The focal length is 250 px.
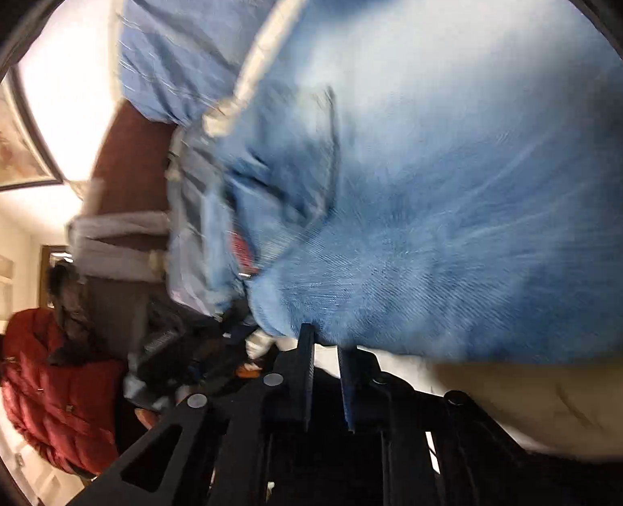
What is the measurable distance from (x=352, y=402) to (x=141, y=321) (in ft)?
0.557

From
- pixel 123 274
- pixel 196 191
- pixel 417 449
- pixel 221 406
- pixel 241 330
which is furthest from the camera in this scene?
pixel 123 274

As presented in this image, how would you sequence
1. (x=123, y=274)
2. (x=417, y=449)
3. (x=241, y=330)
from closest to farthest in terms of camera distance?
(x=417, y=449) → (x=241, y=330) → (x=123, y=274)

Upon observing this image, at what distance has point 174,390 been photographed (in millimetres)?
164

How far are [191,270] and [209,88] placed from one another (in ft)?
1.409

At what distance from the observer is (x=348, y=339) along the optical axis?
0.110 meters

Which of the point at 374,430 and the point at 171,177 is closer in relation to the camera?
the point at 374,430

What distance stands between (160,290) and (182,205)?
28.3 cm

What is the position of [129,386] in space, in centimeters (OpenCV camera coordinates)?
(-15.9, 11.2, 14.8)

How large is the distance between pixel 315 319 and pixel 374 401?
0.062 metres

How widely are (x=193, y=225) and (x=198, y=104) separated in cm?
34.3

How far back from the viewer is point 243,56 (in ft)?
1.254

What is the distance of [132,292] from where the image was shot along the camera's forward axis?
58.4 cm

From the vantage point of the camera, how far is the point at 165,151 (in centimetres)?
65.5

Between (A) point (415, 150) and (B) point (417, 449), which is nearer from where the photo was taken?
(B) point (417, 449)

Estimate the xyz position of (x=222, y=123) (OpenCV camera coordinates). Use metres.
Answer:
(-0.180, -0.261, 0.430)

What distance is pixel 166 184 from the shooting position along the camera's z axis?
0.650 m

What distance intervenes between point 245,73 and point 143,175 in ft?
1.531

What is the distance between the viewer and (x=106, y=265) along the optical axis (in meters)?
0.547

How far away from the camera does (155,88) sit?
0.463 m

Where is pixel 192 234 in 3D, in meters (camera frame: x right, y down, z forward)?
(-0.229, -0.037, 0.441)

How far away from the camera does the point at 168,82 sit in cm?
44.2

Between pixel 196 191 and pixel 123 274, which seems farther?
pixel 123 274
